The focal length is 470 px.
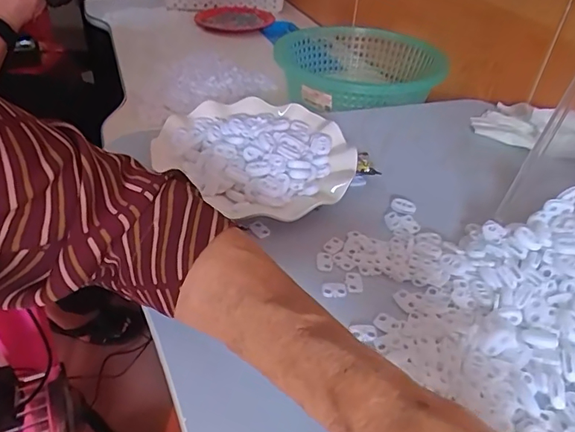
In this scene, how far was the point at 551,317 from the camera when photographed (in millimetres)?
322

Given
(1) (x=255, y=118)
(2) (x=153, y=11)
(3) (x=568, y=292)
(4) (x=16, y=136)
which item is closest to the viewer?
(4) (x=16, y=136)

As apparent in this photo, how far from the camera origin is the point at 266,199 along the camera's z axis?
1.259ft

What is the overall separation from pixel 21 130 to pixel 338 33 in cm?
59.6

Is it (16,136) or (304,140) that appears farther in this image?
(304,140)

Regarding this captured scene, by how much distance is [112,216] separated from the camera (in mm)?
266

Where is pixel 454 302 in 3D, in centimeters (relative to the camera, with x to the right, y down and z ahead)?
(11.9, 6.1, 33.6)

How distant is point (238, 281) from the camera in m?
0.235

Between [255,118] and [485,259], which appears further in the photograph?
[255,118]

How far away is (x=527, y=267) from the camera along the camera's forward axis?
13.63 inches

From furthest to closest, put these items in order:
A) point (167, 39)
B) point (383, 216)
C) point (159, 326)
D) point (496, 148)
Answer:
point (167, 39), point (496, 148), point (383, 216), point (159, 326)

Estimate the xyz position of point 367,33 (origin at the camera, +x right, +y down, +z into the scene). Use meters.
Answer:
(0.124, -0.282, 0.730)

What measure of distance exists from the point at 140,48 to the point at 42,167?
2.471 ft

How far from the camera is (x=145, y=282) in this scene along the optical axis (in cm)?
26.6

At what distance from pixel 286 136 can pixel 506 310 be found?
239mm

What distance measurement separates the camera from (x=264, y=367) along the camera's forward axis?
0.727 feet

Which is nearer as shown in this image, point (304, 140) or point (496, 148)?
point (304, 140)

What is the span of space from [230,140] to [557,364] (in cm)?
31.0

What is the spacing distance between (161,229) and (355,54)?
616 millimetres

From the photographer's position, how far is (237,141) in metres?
0.437

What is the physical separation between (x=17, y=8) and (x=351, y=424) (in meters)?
0.851

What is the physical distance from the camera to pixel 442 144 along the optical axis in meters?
0.544

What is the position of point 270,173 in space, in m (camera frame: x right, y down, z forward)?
(-0.014, -0.037, 0.402)
